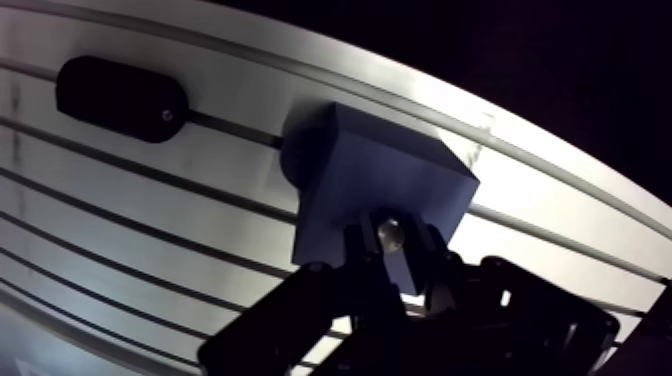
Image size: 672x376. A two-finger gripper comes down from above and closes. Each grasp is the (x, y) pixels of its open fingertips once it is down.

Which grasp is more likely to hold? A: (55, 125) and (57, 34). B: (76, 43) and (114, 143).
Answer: B

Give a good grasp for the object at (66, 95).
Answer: [[105, 142], [129, 45]]

